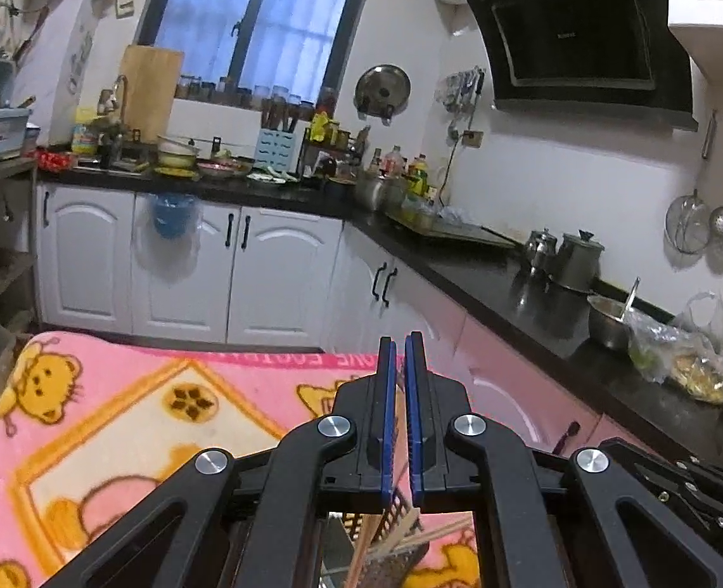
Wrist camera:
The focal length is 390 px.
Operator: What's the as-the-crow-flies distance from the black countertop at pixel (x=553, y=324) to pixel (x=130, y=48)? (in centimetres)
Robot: Close to 201.2 centimetres.
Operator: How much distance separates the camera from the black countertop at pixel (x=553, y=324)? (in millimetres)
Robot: The depth is 713 millimetres.
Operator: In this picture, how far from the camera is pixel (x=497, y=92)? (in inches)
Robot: Depth: 54.1 inches.
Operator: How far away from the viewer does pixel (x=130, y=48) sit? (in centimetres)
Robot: 133.4 centimetres.
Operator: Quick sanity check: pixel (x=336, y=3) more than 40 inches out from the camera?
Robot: yep
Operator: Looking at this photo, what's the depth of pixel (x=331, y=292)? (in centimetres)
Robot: Around 161.1 centimetres.
